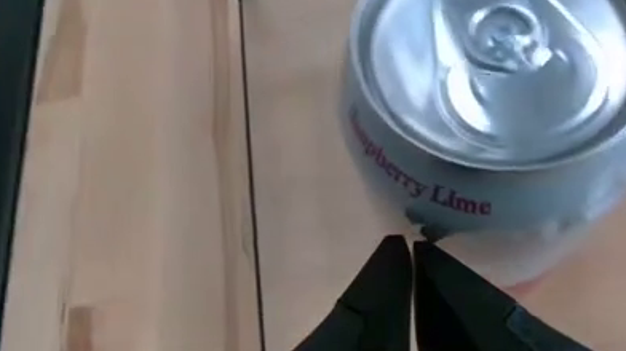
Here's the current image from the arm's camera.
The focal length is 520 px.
**Tell me the distance between the camera and point (103, 289). Reply in plain English.**
The camera is 27.5 cm from point (103, 289).

**Tell me the distance between the camera and point (200, 142). Reply in plain English.**
The camera is 29.5 cm from point (200, 142).

**Tell me the distance between the camera and point (350, 310). Reply in plain English.**
The camera is 7.2 cm from point (350, 310).

**Tell me the distance between the camera and point (328, 273). Reply in plain English.**
The camera is 20.4 cm from point (328, 273).

**Tell me the distance between the camera and point (420, 209). Reply in plain English.**
The camera is 9.9 cm from point (420, 209).

